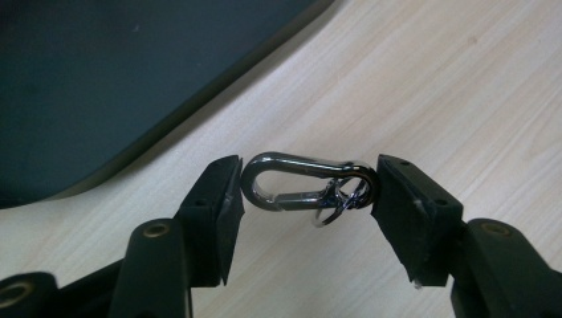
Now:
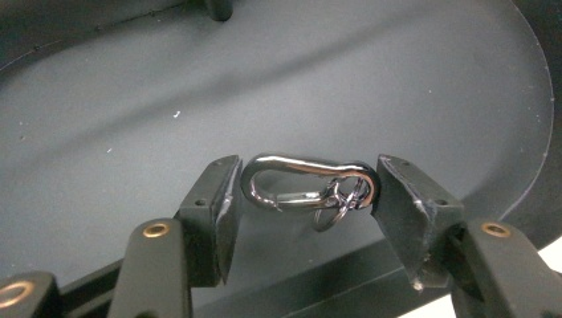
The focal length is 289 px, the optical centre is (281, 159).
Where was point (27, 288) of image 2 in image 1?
on the gripper
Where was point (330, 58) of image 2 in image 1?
out of view
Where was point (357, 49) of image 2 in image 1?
out of view
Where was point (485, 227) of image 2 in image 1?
on the gripper
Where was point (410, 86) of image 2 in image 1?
out of view
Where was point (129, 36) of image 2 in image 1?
out of view
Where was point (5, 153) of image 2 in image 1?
out of view
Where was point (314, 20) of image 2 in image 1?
out of view
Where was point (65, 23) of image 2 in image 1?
out of view
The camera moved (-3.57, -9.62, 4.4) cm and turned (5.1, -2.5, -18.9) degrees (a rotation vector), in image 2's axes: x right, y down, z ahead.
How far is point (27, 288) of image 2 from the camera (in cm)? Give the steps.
Match in image 1: it moves with the camera, so can't triangulate
Depth ≈ 5.3 cm
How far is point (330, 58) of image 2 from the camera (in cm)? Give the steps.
Match in image 1: out of view, so can't triangulate
Depth ≈ 13.8 cm
